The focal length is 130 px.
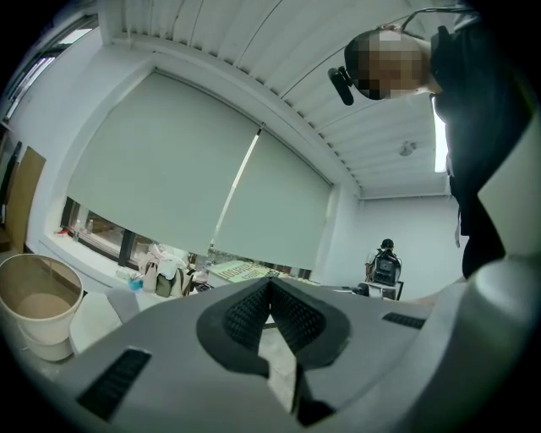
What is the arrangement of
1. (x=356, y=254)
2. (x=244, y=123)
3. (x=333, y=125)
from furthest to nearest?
(x=356, y=254) → (x=333, y=125) → (x=244, y=123)

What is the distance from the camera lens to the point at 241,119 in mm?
1126

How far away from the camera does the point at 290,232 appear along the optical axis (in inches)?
57.67

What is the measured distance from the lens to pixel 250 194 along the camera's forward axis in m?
1.204

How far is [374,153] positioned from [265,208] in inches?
85.78

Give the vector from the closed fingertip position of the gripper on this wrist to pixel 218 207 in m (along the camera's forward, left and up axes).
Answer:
(0.916, 0.440, 0.126)

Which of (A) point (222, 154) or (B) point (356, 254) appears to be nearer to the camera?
(A) point (222, 154)

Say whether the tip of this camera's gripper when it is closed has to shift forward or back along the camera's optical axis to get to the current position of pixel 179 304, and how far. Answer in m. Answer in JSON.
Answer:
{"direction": "back", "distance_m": 0.055}

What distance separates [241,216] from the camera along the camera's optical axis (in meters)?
1.154

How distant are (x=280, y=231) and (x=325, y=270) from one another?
2.876ft

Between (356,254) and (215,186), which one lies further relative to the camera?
(356,254)

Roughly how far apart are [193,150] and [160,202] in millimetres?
497

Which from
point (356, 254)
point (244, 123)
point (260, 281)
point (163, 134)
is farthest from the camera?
point (356, 254)

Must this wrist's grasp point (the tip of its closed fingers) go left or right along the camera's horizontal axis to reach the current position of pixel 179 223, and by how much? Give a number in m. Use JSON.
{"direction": "left", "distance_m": 0.703}

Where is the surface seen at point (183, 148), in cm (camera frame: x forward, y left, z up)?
(84.3, 69.4, 54.9)

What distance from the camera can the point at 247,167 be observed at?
1185 millimetres

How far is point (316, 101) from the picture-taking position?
4.133 feet

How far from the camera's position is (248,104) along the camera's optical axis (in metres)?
1.106

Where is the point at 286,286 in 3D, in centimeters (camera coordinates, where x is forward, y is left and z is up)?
(9.2, -1.3, -5.5)

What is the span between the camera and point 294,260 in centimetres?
149.4

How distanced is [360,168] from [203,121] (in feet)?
8.387

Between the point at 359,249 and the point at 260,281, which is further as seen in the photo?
the point at 359,249

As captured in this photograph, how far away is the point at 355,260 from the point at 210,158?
8.088ft

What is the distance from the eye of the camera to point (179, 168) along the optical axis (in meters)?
0.838

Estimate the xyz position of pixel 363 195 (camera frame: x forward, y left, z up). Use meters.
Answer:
(2.222, -1.878, 0.414)

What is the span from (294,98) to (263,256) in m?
1.957

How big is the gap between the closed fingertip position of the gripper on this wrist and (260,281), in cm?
1.8
